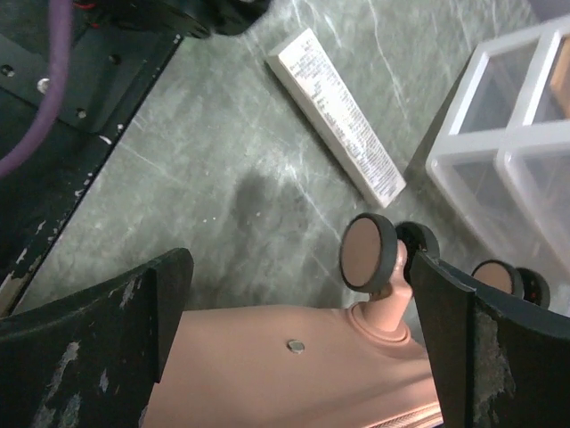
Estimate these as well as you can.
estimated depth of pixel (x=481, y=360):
84 mm.
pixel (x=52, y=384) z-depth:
75 mm.
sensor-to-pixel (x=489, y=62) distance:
370 mm.
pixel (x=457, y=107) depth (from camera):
363 mm.
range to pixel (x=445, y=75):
380 mm.
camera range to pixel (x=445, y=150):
336 mm.
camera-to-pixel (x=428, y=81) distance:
373 mm.
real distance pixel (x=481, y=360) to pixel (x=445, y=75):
365 mm.
